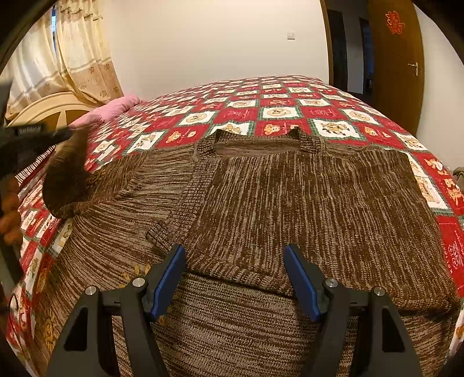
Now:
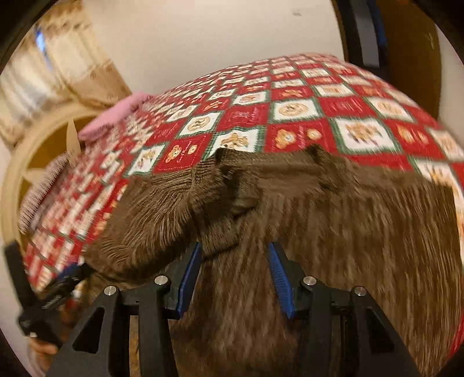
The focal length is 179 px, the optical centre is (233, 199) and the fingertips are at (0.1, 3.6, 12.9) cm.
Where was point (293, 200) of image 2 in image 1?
[281, 154]
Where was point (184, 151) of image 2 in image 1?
[183, 135]
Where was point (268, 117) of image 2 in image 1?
[258, 116]
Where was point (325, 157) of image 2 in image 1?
[304, 135]
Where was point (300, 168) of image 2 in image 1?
[284, 141]
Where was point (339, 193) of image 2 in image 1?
[315, 153]
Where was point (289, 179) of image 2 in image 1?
[276, 149]
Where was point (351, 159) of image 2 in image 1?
[324, 140]
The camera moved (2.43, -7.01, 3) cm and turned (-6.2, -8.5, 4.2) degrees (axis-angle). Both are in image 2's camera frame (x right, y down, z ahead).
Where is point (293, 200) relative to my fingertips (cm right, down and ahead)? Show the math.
Match in image 1: (281, 154)
Lens distortion: small
Corrected for the turn = (281, 154) rotated by (6.2, 8.5, -4.2) degrees = (309, 125)
Disparity in y = 125 - 200 = -75 px
Pixels from centre = 125 - 199 = -74 px
Depth = (focal length * move down - pixels from centre * move ahead) / disparity = (179 * (-7.01) - (-74) * 3) / (-75) = (-1254.79 - (-222)) / (-75) = -1032.79 / (-75) = 13.8 cm
Right of the camera ≈ 4.8 cm
Down from the camera ≈ 0.1 cm
From the fingertips = (right, down, depth) - fingertips = (4.8, 0.1, 13.8) - (0.1, 3.6, 12.9) = (4.7, -3.5, 0.9) cm
Between the fingers? no
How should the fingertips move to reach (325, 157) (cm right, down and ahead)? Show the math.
Match in image 1: (304, 135)
Lens distortion: too large to triangulate
Estimated depth ≈ 15.0 cm
Right of the camera ≈ 8.6 cm
Down from the camera ≈ -4.0 cm
From the fingertips = (right, down, depth) - fingertips = (8.6, -4.0, 15.0) - (0.1, 3.6, 12.9) = (8.5, -7.6, 2.1) cm
Between the fingers? no
